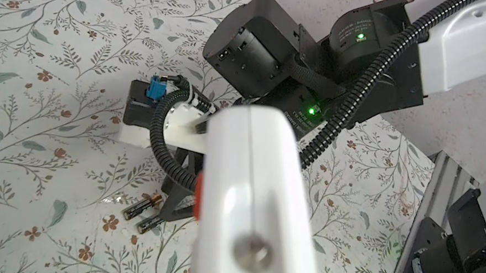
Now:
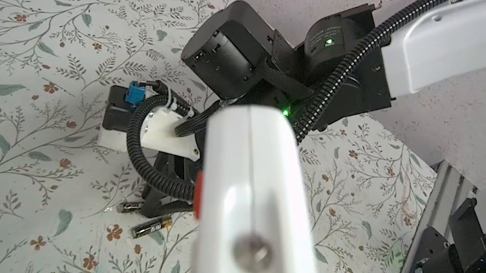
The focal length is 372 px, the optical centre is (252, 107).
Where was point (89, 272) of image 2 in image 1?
[85, 263]
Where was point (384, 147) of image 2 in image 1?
[382, 138]
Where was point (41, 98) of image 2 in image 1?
[35, 87]
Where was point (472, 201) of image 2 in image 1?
[475, 192]
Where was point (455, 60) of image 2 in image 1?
moved
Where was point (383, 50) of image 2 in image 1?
moved
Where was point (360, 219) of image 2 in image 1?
[357, 209]
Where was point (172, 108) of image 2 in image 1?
moved
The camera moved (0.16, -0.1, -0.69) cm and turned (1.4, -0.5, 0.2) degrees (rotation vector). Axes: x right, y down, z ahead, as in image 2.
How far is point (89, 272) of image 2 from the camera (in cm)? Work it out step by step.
Same point in image 1: (85, 263)
Lens distortion: small, but non-square pixels can throw off triangulation
Depth by eye ≈ 35.2 cm
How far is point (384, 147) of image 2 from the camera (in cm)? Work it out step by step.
Same point in image 1: (382, 138)
Lens distortion: small
Without the rotation = (382, 138) rotated by (-1.4, 0.5, -0.2) degrees = (386, 147)
Parallax in x = 386 − 384 = 2 px, too small to triangulate
Depth by eye ≈ 70.2 cm
